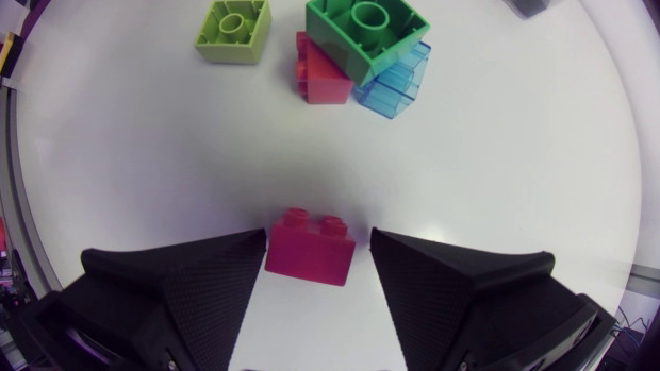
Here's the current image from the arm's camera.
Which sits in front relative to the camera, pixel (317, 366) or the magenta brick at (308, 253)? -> magenta brick at (308, 253)
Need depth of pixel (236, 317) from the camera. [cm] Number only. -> 8.0
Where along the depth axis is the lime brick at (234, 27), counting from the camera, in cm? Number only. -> 10.1
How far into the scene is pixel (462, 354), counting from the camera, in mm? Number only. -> 43
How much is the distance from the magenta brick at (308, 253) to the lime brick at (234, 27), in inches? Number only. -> 4.6
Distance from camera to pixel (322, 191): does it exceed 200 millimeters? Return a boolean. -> false
